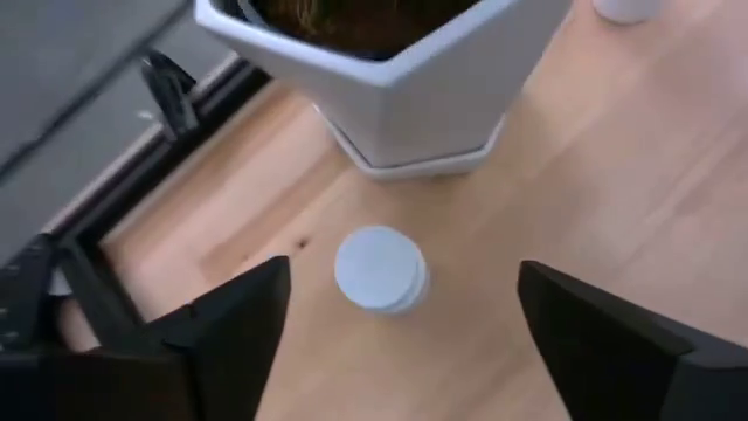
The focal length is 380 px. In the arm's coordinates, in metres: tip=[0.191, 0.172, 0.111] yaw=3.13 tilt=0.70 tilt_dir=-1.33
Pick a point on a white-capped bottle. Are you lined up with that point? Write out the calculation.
White-capped bottle: at (380, 268)
Spot straight below the gripper: (438, 311)
Offset right in the image ≈ -0.020 m
Offset up in the image ≈ 0.014 m
Image right, in the arm's axes = (cos(yaw), sin(yaw)) = (cos(3.13), sin(3.13)) = (-1.000, 0.012)
Image up, in the arm's axes = (-sin(yaw), cos(yaw)) = (-0.012, -1.000)
Move = offset right × image right + offset up × image up = -0.020 × (-1.000, 0.012) + 0.014 × (-0.012, -1.000) = (0.020, -0.014) m
Target = tip + move = (0.191, 0.172) + (0.020, -0.014) = (0.211, 0.158) m
Distance to move = √(0.020² + (-0.014)²) = 0.024 m
Lined up (within 0.02 m)? 0.024 ≥ 0.02, so no
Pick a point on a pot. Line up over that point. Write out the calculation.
Pot: at (397, 82)
Spot straight below the gripper: (438, 311)
Offset right in the image ≈ 0.000 m
Offset up in the image ≈ 0.055 m
Image right, in the arm's axes = (cos(yaw), sin(yaw)) = (cos(3.13), sin(3.13)) = (-1.000, 0.012)
Image up, in the arm's axes = (-sin(yaw), cos(yaw)) = (-0.012, -1.000)
Move = offset right × image right + offset up × image up = 0.000 × (-1.000, 0.012) + 0.055 × (-0.012, -1.000) = (-0.001, -0.055) m
Target = tip + move = (0.191, 0.172) + (-0.001, -0.055) = (0.190, 0.117) m
Distance to move = √((-0.001)² + (-0.055)²) = 0.055 m
Lined up before the move (within 0.02 m)? 0.055 ≥ 0.02, so no
